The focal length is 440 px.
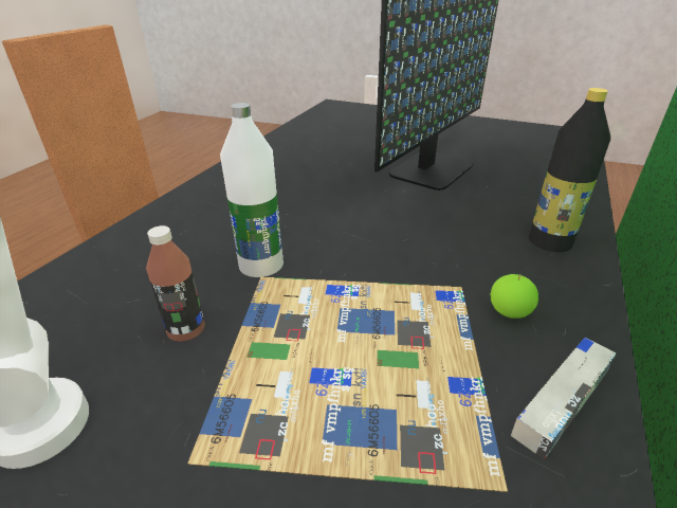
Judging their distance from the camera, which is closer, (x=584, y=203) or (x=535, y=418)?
(x=535, y=418)

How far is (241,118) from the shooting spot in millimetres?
693

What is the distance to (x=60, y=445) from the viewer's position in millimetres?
536

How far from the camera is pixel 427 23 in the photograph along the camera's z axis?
0.943m

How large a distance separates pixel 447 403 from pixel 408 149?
66.3cm

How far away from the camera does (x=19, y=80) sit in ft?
4.455

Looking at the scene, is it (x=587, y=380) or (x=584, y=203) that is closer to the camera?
(x=587, y=380)

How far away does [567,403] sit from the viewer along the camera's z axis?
1.808 ft

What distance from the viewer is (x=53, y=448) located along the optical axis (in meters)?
0.530

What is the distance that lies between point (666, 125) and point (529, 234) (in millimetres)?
842

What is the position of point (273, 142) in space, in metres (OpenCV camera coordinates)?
(-0.215, -0.368, 1.440)

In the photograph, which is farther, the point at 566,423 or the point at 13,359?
the point at 566,423

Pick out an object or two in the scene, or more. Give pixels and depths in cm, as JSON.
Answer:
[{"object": "bottle", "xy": [174, 287], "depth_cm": 63.9}, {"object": "monitor", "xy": [430, 83], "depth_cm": 104.4}, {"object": "box", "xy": [562, 397], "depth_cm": 55.9}]

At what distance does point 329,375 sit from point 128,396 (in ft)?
0.929

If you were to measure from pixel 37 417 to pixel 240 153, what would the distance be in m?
0.449

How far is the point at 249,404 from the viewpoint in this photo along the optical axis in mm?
597

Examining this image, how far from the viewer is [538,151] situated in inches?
53.30

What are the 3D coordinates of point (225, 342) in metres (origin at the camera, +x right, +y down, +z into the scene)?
(-0.180, 0.141, 0.695)
